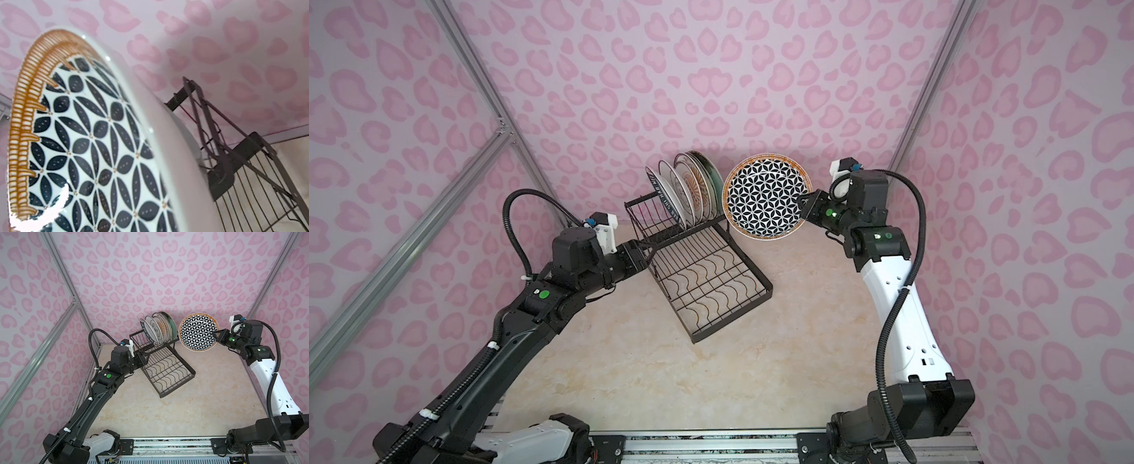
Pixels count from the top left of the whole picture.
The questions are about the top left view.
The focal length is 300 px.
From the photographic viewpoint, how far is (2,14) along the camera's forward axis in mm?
626

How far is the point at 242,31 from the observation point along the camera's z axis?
1.501ft

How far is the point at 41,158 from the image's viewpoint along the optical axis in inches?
8.15

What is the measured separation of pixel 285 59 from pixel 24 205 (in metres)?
0.409

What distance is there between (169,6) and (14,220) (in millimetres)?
352

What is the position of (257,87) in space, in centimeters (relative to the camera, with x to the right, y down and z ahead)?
(19.4, -4.9, 54.4)

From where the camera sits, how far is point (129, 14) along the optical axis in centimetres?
51.9

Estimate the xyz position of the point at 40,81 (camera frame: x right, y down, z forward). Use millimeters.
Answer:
(-58, -17, 188)

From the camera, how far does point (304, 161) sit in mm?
518

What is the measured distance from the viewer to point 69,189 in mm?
201

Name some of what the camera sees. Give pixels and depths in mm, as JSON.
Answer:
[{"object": "black-white geometric plate", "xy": [106, 231], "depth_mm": 180}]

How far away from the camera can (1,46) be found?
27.84 inches

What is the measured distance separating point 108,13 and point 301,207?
421mm

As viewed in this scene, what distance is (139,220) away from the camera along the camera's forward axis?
15.6 cm
